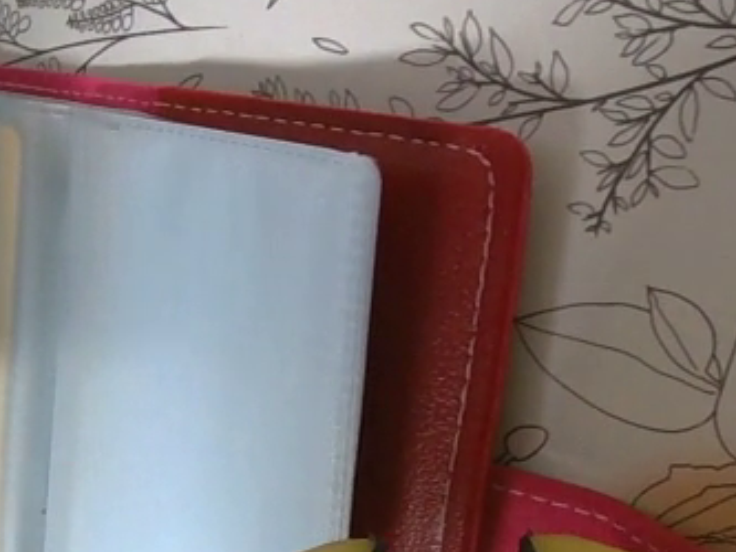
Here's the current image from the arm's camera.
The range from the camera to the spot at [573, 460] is 105 millimeters.
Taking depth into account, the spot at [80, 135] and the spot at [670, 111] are 78 millimeters apart.
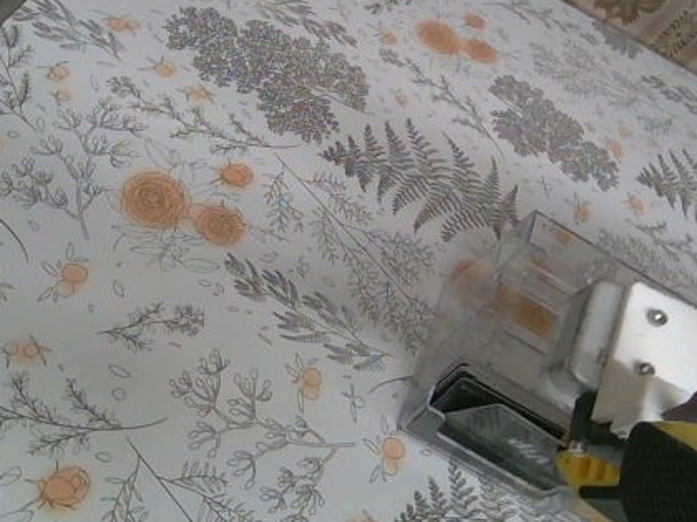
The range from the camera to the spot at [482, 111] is 524 millimeters.
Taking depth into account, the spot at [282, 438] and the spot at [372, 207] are 167 millimeters apart.
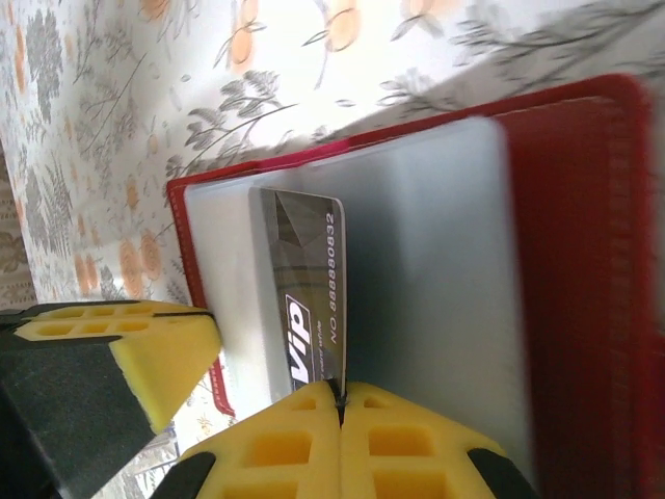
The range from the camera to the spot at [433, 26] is 84 millimeters.
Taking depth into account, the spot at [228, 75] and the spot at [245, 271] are 72 millimeters apart.
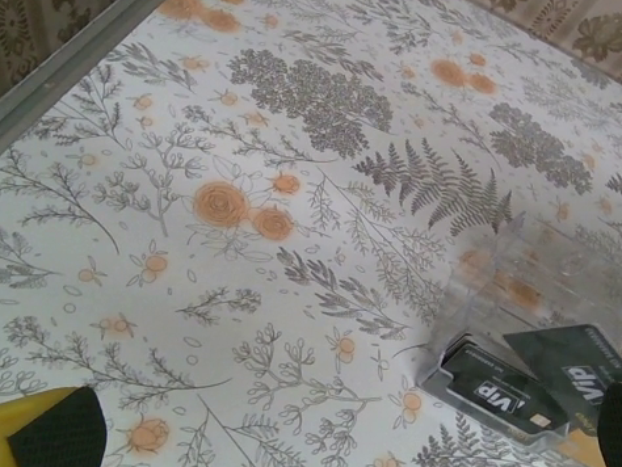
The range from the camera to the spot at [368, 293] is 377 millimeters.
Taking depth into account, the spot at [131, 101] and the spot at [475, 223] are 302 millimeters apart.
